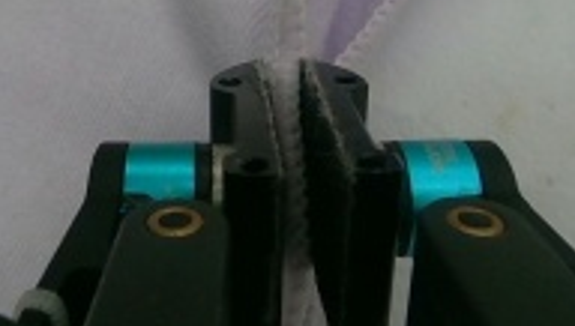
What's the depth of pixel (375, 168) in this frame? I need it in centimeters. 7.8 centimetres
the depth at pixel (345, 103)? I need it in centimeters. 9.1 centimetres
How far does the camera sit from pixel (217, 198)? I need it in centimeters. 8.1 centimetres
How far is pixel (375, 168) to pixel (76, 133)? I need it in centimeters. 7.2 centimetres
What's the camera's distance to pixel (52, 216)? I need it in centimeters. 12.1 centimetres
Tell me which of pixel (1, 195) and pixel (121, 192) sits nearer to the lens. pixel (121, 192)
